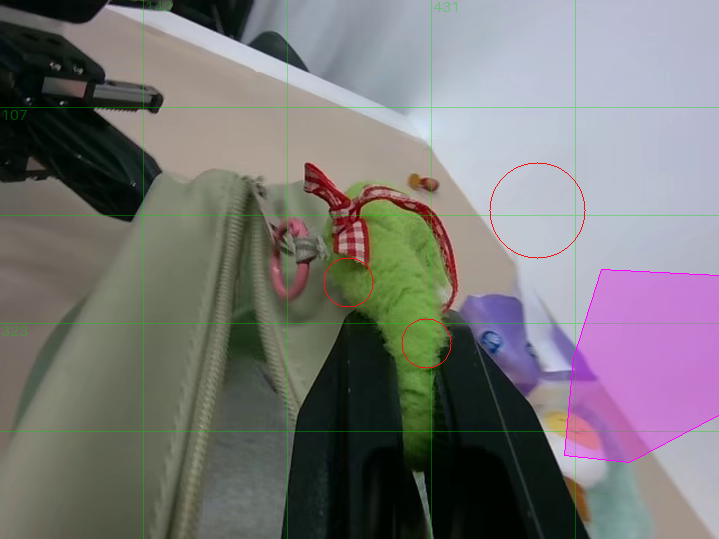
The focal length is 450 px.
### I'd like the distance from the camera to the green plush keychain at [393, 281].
0.080 metres.

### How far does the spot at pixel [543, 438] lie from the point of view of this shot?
0.062 metres.

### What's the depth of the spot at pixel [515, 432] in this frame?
0.062 metres.

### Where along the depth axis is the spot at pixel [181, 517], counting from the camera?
0.077 metres.

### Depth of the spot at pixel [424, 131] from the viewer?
0.951 metres.

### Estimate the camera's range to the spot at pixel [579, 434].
0.366 metres.

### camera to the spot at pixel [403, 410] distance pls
0.068 metres.

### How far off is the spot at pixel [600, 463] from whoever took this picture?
0.352 metres.

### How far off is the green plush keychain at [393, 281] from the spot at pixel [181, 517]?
0.056 metres.

